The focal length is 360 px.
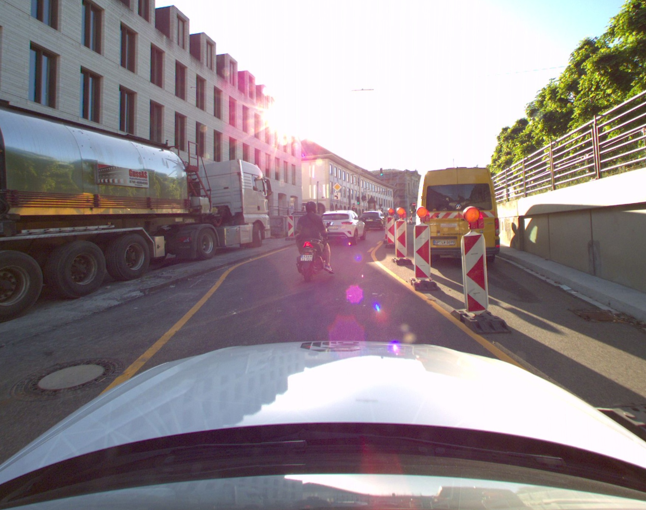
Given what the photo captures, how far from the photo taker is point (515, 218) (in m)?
11.0

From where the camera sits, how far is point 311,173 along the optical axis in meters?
59.4

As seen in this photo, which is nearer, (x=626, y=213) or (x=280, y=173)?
(x=626, y=213)

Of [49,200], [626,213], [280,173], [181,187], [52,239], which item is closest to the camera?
[626,213]

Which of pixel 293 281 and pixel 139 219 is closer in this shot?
pixel 293 281

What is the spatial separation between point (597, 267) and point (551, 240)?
6.86ft

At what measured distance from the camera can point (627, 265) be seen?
19.3 feet

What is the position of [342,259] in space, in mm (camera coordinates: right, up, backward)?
(582, -106, -10811)

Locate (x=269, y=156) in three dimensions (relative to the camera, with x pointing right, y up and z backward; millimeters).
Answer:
(-6011, 10834, -38678)

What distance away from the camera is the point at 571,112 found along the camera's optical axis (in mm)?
19955

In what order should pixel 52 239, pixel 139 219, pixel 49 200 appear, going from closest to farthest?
pixel 49 200
pixel 52 239
pixel 139 219

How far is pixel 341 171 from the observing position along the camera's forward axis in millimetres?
65594

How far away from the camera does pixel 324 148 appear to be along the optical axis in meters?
70.9

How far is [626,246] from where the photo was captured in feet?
19.0

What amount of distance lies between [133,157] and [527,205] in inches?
407

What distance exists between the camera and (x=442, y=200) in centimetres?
1187

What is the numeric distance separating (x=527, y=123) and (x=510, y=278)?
33.6 m

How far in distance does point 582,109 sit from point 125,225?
1953 cm

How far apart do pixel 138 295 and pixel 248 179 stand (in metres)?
8.07

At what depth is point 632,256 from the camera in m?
5.66

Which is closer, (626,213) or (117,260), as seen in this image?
(626,213)

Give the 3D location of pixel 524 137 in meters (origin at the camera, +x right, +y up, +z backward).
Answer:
(16.46, 9.50, -28.16)

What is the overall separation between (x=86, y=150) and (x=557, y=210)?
1013cm
